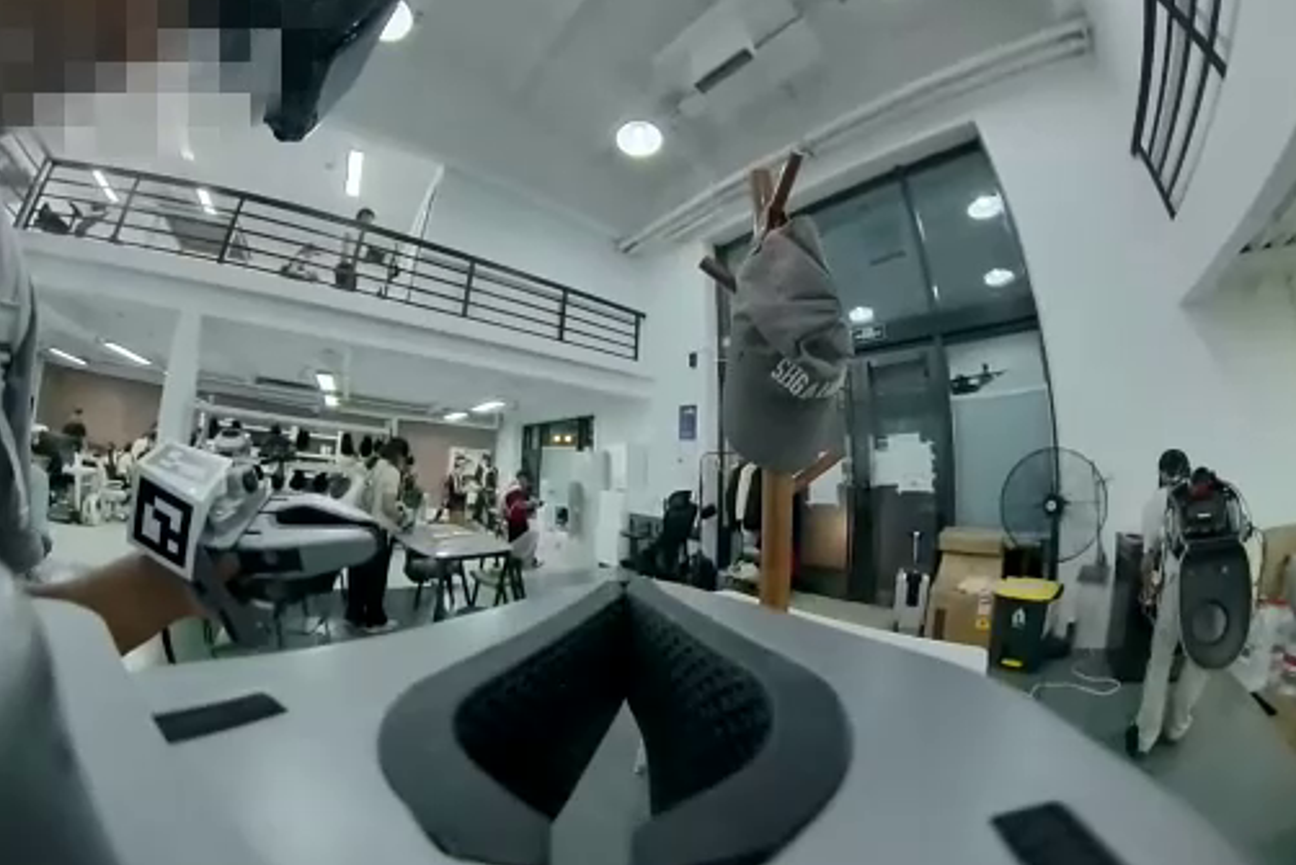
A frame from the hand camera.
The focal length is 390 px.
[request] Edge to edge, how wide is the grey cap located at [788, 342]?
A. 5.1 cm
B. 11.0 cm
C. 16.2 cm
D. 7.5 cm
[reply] B.
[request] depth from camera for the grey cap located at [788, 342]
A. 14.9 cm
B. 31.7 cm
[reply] B.
